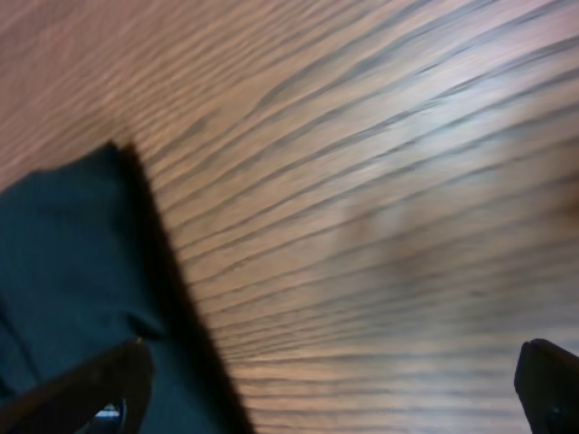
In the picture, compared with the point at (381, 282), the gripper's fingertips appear lower.
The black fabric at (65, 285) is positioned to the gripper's left.
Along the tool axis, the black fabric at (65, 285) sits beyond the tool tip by 0.111 metres.
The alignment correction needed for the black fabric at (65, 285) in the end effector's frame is 0.153 metres to the left and 0.056 metres down.
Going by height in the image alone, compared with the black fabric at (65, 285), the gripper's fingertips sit lower.
